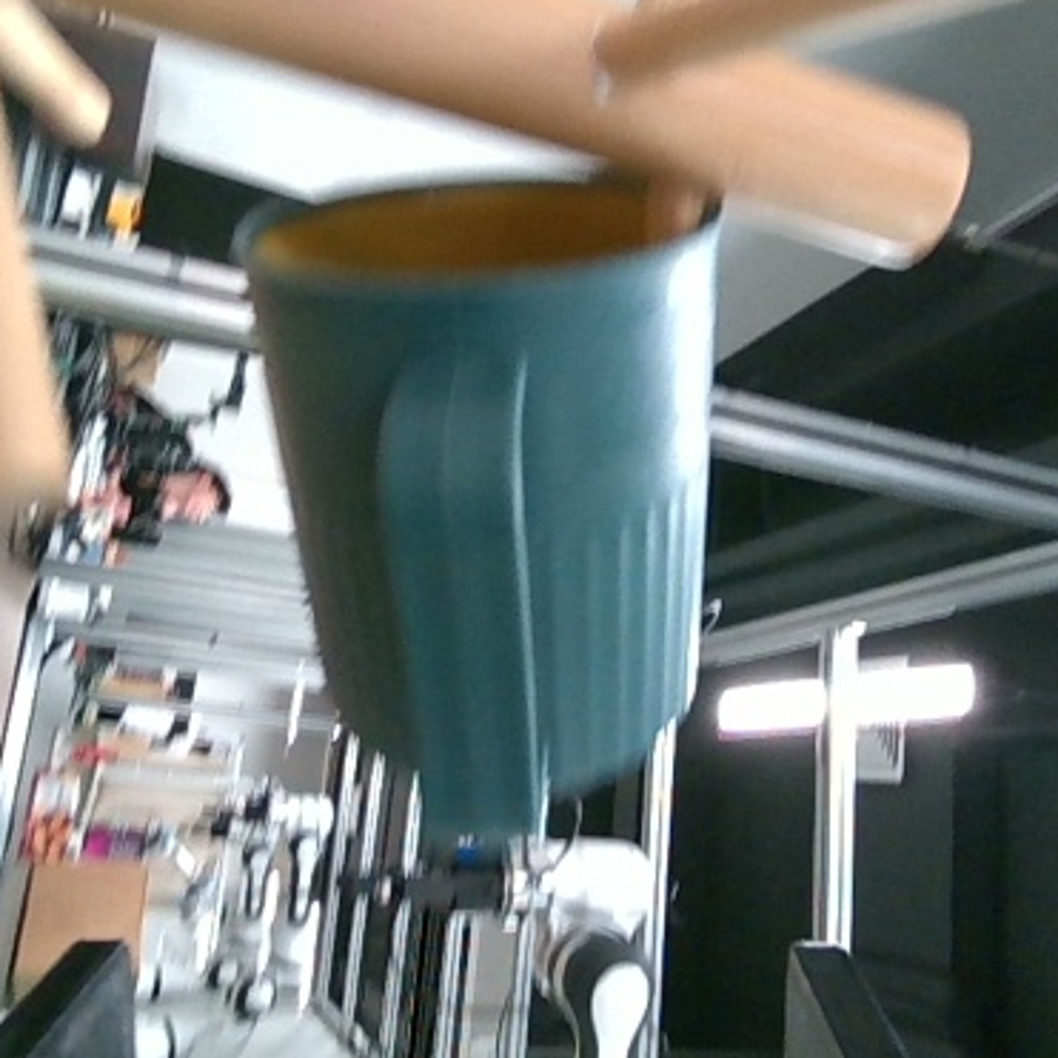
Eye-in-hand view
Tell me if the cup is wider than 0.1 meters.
Nope
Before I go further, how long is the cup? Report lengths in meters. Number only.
0.118
